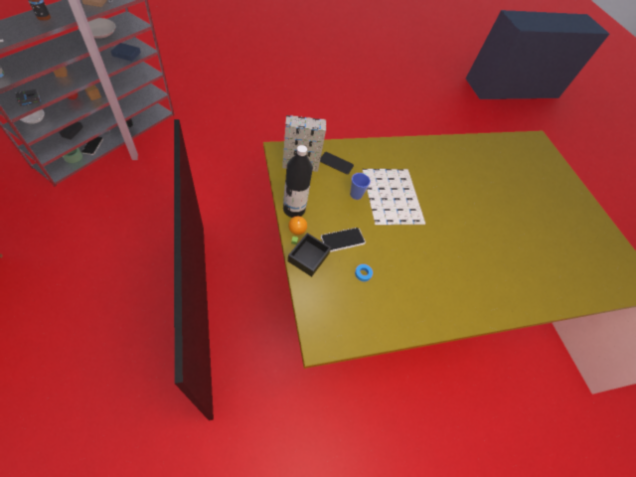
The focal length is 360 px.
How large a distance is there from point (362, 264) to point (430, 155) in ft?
2.376

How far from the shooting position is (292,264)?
126.4 cm

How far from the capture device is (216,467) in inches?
56.22

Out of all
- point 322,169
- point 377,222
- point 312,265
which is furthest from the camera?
point 322,169

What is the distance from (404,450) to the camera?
155.1 centimetres

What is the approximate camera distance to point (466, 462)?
1.559 meters

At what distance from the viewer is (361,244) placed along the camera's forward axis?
134.7 centimetres

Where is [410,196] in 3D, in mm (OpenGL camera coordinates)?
(392, 178, -1520)

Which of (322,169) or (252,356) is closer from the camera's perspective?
(322,169)

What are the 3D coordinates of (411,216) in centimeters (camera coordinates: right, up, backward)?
(38.0, 9.1, -146.1)

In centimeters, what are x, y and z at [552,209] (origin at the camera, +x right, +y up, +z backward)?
(103.4, 13.0, -159.4)

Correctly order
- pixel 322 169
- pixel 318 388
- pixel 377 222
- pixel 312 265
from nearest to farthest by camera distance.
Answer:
pixel 312 265, pixel 377 222, pixel 322 169, pixel 318 388

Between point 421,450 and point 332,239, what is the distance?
1.020 m

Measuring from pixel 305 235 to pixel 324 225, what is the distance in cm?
12.1

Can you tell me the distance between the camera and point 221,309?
1781mm

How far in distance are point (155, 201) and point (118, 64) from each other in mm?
774

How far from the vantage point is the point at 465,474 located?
1.533 meters

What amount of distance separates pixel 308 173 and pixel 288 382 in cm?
98.2

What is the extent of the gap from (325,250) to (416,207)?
463mm

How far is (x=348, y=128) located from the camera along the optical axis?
2657mm

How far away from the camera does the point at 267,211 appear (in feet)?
7.045

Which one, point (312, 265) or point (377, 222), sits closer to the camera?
point (312, 265)
